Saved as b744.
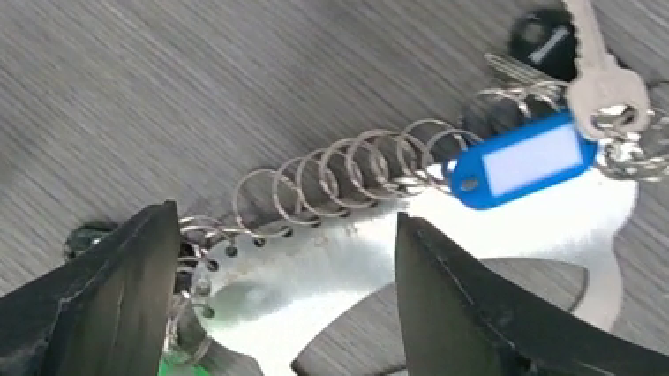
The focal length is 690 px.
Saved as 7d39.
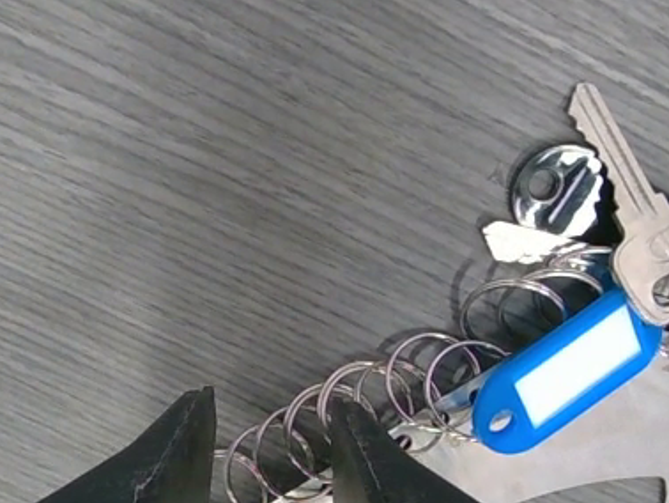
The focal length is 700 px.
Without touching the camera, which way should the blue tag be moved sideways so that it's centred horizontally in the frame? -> left
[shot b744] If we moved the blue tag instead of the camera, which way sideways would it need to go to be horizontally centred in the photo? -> left
